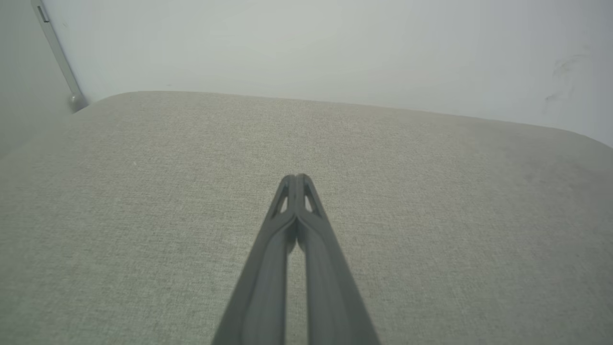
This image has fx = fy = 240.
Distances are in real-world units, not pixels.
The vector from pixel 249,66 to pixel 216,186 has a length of 49 centimetres.
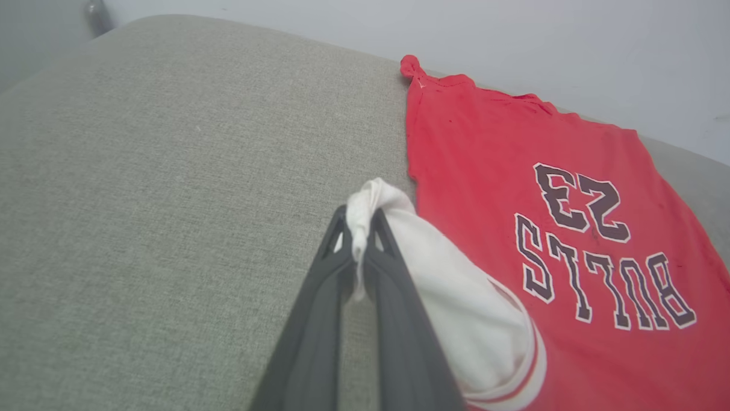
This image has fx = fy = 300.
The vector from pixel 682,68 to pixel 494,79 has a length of 37 centimetres.
